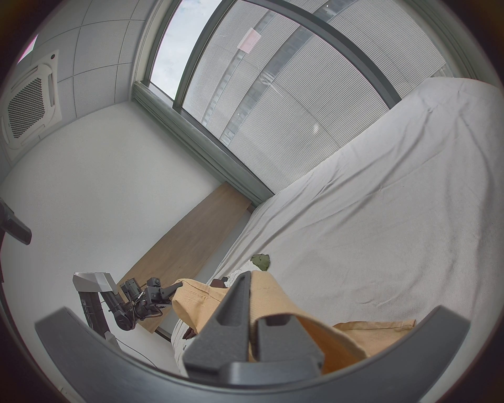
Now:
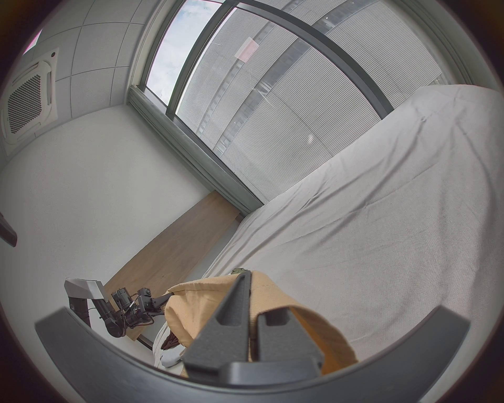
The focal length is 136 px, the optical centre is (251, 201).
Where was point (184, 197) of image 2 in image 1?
[196, 189]
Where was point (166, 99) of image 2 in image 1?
[172, 93]
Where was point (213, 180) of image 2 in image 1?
[224, 171]
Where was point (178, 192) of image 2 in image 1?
[190, 184]
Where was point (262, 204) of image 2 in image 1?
[273, 193]
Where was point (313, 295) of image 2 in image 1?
[340, 269]
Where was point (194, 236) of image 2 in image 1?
[208, 226]
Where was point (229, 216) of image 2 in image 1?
[240, 206]
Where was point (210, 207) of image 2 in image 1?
[222, 198]
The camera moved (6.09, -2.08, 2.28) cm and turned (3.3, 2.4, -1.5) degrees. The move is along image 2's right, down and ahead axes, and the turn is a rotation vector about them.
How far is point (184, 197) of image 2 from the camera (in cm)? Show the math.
Same point in image 1: (196, 189)
Lens distortion: small
Without the rotation = (196, 189) rotated by (-3.3, -2.4, 1.5) degrees = (190, 195)
Shift in x = 190 - 184 = 6 px, too small to triangulate
Estimated depth: about 132.4 cm
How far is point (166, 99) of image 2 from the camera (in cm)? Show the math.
Same point in image 1: (172, 93)
Lens distortion: too large to triangulate
Estimated depth: about 134.2 cm
